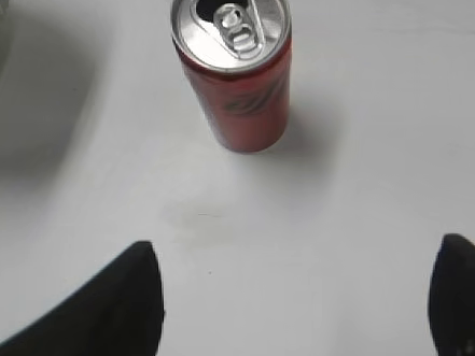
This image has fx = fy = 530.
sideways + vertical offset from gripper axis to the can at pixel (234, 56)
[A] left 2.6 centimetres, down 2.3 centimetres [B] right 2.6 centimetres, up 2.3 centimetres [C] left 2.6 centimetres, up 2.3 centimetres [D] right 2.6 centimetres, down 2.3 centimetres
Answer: C
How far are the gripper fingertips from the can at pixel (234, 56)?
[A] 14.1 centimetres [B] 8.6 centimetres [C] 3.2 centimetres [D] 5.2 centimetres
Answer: A
